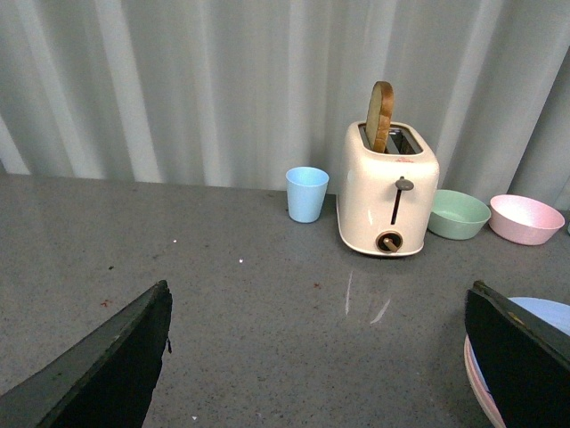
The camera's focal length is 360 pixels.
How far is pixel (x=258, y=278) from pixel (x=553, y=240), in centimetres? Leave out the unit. 53.3
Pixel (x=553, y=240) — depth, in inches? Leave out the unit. 24.8
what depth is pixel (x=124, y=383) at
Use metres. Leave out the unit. 0.075
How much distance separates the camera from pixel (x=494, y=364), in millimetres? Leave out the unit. 87
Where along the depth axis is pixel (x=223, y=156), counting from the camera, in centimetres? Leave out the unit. 74.0
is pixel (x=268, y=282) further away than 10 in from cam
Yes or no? yes
